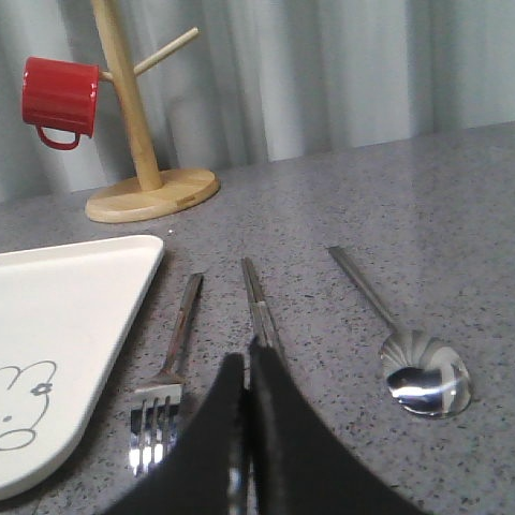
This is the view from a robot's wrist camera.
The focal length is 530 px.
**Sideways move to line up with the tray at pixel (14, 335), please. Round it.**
15 centimetres to the left

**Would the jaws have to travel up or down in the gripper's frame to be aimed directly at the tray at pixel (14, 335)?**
down

